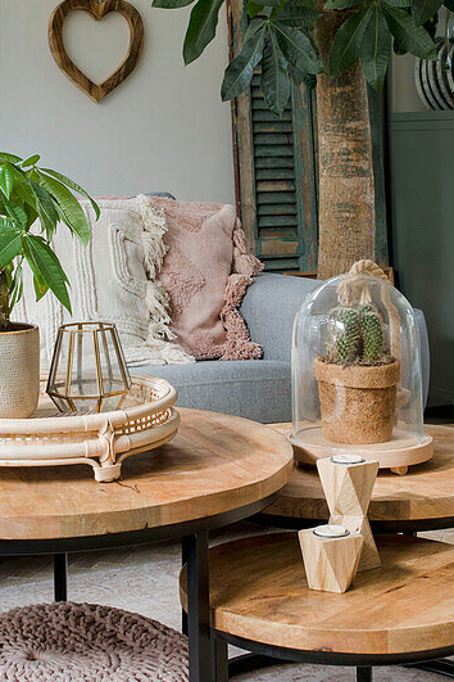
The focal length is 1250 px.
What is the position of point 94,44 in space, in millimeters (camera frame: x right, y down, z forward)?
(-441, -985, 4133)

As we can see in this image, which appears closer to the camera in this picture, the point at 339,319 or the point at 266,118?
the point at 339,319

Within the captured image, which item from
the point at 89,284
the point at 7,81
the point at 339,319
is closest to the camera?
the point at 339,319

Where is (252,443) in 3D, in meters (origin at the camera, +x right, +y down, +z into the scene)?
(0.04, 0.15, 1.89)

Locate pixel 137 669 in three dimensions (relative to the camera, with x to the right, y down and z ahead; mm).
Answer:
(-123, 453, 1731)

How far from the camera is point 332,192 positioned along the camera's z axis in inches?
147

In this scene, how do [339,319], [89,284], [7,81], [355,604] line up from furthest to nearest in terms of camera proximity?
[7,81]
[89,284]
[339,319]
[355,604]

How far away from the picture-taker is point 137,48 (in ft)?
13.7

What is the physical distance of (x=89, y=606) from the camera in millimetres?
1912

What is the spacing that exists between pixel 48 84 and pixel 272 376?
1495mm

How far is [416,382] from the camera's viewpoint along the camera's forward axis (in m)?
2.09

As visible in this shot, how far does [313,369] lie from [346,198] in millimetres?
1697

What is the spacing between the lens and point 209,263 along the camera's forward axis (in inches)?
140

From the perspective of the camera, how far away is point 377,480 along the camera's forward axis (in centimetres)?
192

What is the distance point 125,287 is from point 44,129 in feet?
3.08

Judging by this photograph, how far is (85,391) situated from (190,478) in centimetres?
24

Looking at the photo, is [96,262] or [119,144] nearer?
[96,262]

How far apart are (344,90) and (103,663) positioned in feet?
7.68

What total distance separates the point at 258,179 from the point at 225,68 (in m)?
0.40

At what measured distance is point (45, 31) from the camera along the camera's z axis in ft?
13.3

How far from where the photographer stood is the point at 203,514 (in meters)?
1.56

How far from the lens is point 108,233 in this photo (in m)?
3.43

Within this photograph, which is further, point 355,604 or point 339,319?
point 339,319
